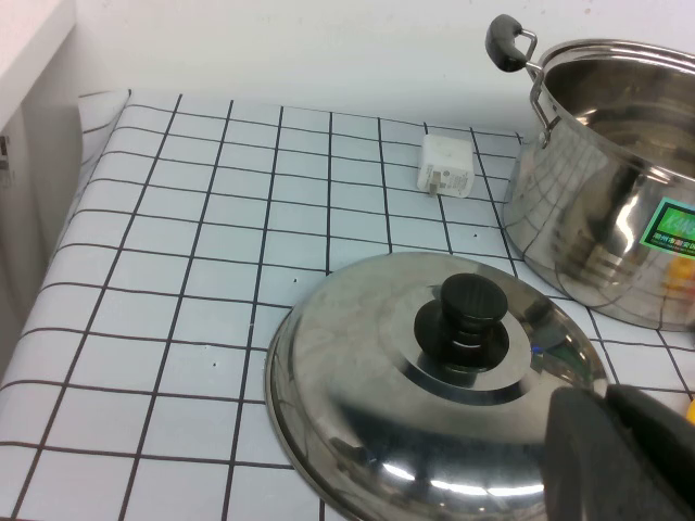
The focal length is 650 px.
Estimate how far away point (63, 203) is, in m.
0.754
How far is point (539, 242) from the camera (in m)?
0.510
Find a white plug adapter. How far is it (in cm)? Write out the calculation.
Location: (447, 166)
Endpoints: (419, 163), (474, 170)
Span in pixels = √((474 - 419)² + (170 - 163)²) = 55 px
Real span ≈ 4.9 cm
Distance from the camera = focal length × real span / span in pixels = 650 × 4.9 / 55 = 57.9 cm
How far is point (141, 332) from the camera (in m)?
0.408
